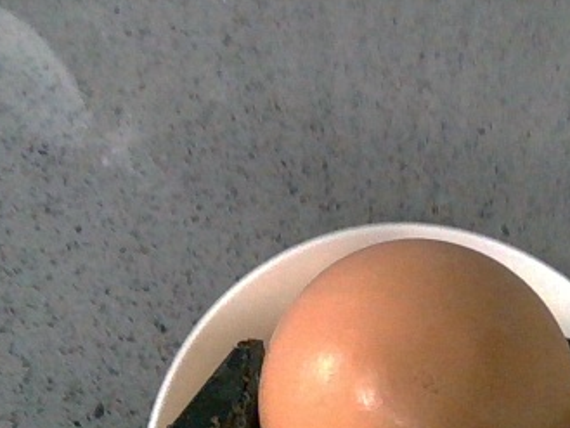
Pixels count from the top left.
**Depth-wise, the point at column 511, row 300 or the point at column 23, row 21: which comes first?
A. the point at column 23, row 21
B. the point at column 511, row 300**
B

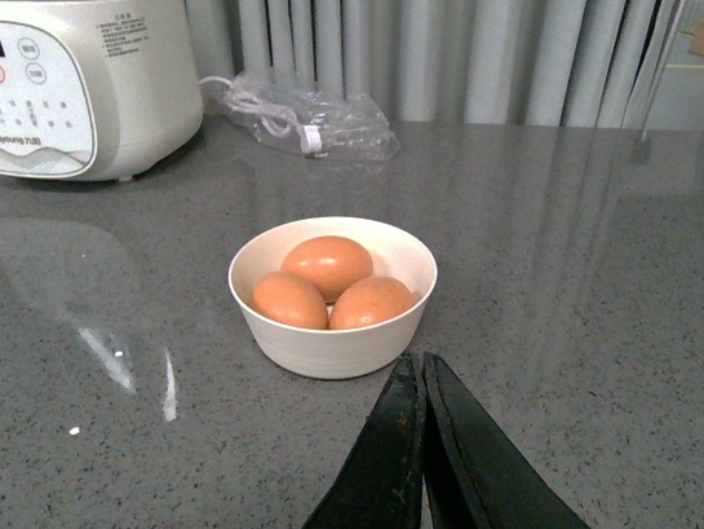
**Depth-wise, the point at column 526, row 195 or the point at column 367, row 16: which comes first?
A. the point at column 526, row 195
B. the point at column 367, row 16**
A

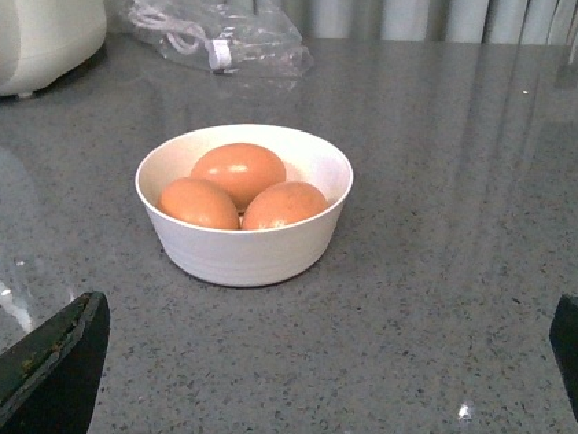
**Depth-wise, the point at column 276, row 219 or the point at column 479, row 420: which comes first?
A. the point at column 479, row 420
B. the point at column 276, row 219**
A

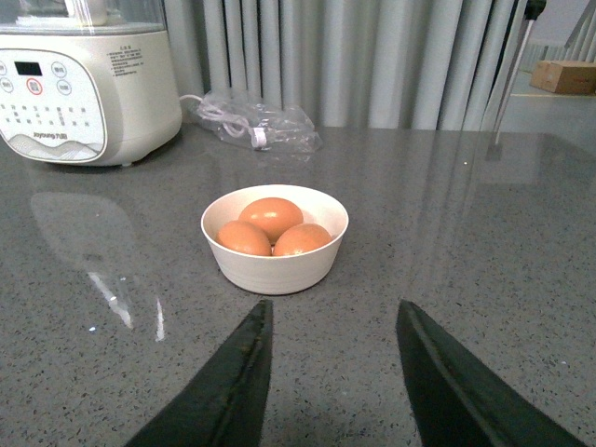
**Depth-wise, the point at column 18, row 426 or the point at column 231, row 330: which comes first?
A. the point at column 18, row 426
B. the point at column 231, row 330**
A

